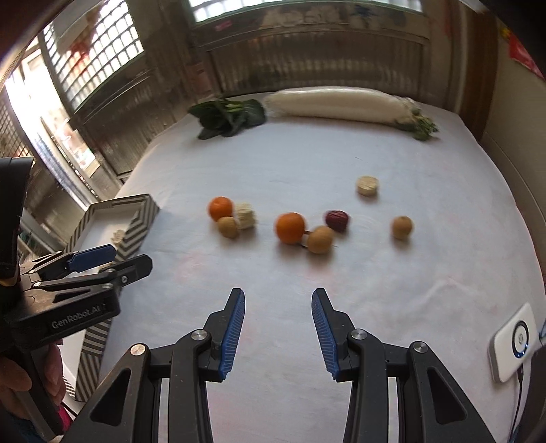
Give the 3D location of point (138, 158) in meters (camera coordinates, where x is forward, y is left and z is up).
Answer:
(0.822, 0.673, 0.414)

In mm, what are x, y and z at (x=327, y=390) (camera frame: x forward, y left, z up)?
(136, -43, -121)

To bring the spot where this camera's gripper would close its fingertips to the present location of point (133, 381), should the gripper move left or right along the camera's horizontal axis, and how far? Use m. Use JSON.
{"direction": "left", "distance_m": 0.048}

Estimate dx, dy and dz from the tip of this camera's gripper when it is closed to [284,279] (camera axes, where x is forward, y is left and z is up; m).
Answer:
(0.071, -0.008, 0.000)

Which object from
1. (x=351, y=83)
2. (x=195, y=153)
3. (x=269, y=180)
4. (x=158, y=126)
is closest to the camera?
(x=269, y=180)

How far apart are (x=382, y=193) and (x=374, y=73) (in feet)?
1.458

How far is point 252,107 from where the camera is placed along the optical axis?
15.32 inches

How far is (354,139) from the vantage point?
30.7 cm

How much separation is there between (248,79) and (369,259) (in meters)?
0.606

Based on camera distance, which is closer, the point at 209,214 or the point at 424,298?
the point at 424,298

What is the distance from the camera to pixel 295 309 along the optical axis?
0.597ft

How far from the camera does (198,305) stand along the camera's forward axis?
201mm

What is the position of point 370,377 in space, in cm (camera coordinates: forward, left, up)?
(5.2, -3.1, -4.3)

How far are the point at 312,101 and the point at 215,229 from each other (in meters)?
0.302

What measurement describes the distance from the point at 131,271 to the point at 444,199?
354 millimetres

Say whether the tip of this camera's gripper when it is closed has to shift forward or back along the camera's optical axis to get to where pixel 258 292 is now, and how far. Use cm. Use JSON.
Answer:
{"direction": "forward", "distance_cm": 6.9}

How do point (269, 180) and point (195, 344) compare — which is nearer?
point (195, 344)

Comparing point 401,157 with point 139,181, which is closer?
point 401,157

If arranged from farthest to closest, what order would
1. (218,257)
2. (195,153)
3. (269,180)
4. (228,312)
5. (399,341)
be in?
(195,153), (269,180), (218,257), (399,341), (228,312)

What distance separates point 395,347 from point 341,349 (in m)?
0.025

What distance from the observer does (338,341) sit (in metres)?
0.073

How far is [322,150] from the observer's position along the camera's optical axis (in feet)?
0.996

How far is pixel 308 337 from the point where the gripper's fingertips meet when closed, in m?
0.065

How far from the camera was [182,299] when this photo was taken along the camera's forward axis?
208 mm

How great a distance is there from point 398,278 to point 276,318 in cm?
12.2

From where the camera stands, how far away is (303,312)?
0.179 m

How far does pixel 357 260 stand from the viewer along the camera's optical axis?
0.644 feet
